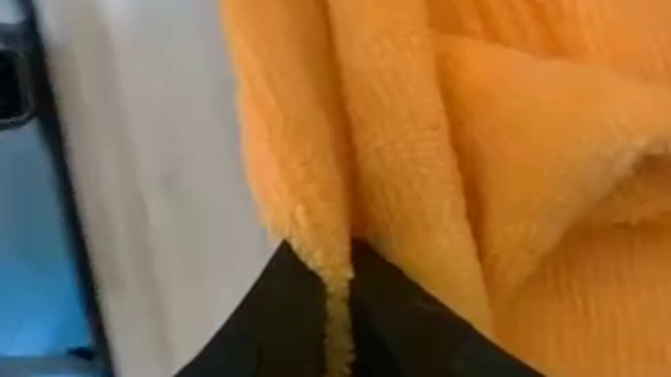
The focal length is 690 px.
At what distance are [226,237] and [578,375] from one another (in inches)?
6.30

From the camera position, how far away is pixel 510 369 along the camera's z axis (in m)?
0.067

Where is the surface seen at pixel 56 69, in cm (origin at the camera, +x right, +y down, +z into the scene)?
(-15.8, -6.8, 37.5)

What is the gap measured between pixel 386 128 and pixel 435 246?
0.060 feet

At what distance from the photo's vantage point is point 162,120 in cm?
28.1

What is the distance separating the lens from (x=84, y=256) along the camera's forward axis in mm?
390

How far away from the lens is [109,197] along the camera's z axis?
0.346 meters

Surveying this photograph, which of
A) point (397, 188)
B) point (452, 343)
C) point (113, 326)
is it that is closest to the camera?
point (452, 343)

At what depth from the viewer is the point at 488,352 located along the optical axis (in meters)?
0.071

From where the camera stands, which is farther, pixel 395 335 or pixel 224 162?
pixel 224 162

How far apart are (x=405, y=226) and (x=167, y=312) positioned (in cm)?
23.5

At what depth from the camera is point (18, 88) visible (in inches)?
14.72

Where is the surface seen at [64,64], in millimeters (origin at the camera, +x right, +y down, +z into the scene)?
(-148, -67, 361)

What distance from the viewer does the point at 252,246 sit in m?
0.245

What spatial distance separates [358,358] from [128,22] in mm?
241

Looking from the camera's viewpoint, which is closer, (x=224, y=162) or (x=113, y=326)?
(x=224, y=162)

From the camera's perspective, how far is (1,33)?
38.2 centimetres

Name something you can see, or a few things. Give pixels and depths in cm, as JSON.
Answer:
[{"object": "orange towel", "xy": [320, 241], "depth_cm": 9.3}]
